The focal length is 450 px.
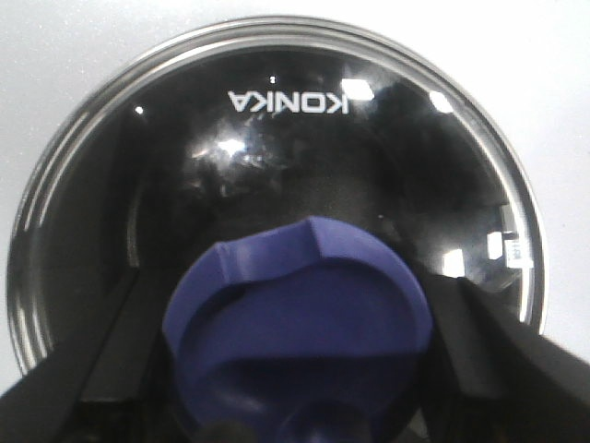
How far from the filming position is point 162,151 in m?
0.14

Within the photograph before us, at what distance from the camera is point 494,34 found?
0.755 feet

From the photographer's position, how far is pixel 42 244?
13.8 cm

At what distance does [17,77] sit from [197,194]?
14.3 cm

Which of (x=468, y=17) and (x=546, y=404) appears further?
(x=468, y=17)

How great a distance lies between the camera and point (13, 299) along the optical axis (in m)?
0.14

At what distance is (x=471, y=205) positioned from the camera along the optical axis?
0.459 ft

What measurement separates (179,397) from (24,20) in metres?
0.21

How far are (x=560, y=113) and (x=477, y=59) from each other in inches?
2.06

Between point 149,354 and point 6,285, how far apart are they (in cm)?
8.7

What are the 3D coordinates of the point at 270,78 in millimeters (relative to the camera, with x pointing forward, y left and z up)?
(135, 7, 36)

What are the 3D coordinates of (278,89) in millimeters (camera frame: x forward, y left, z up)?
(135, 5, 33)

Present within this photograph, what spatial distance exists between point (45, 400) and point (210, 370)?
0.092 ft

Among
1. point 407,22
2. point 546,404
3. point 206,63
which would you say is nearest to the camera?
point 546,404

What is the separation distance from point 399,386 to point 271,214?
6.2 centimetres

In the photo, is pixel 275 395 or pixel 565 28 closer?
pixel 275 395

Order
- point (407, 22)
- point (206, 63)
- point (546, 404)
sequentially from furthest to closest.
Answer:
point (407, 22)
point (206, 63)
point (546, 404)

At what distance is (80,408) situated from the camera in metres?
0.07

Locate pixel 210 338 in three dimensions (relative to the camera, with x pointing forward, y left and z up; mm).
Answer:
(87, 16, -26)

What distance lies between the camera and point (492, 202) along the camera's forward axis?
14.0 centimetres

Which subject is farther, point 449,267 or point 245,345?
point 449,267

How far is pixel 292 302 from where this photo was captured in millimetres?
87

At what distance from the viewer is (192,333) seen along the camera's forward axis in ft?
0.28
